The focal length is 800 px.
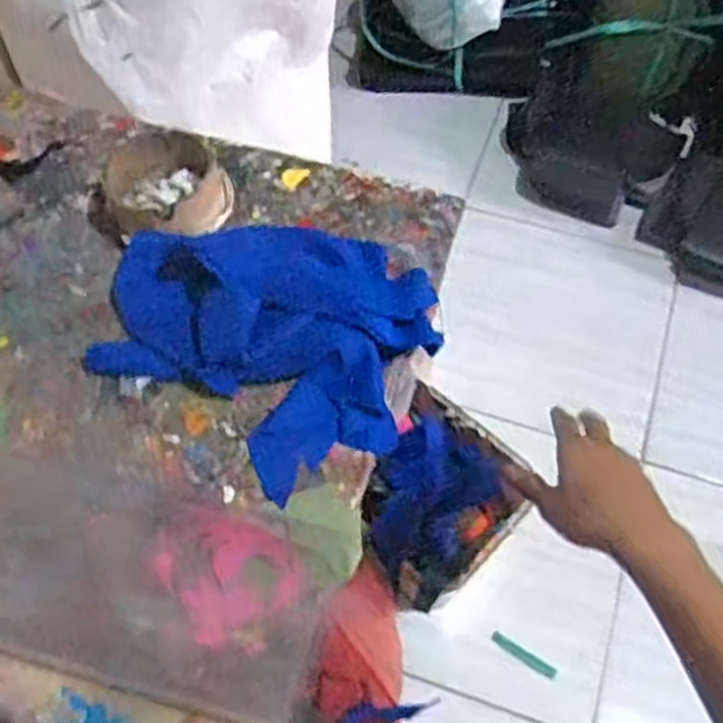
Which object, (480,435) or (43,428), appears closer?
(43,428)

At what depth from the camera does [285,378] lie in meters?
0.550

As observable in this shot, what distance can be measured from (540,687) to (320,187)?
75.4 centimetres

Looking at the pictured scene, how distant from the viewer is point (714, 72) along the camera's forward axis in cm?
133.7

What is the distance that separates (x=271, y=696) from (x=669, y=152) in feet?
4.125

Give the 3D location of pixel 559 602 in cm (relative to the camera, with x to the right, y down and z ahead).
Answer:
(25.9, 31.5, 105.4)

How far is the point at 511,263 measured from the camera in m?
1.336

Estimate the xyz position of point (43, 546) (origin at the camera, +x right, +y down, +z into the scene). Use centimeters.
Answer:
(-19.5, 11.3, 50.3)

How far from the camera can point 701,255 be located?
137.9cm

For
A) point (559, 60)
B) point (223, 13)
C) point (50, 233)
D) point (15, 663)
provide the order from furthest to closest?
point (559, 60), point (223, 13), point (50, 233), point (15, 663)

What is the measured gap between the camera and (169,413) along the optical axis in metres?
0.544

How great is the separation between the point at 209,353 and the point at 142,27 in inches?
16.65

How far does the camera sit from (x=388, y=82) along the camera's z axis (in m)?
1.581

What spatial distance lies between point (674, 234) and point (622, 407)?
1.161 feet

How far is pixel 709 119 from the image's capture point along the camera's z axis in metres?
1.360

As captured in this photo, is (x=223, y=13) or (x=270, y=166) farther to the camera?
(x=223, y=13)

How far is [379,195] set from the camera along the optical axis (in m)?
0.638

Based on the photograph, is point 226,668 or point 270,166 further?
point 270,166

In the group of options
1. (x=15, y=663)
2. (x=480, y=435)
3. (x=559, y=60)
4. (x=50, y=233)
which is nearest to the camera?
(x=15, y=663)

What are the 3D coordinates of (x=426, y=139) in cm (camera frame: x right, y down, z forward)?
(13.0, -44.1, 157.5)

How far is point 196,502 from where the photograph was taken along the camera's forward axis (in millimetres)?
509

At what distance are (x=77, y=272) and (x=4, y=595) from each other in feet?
0.768

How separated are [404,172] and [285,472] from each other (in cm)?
113.5
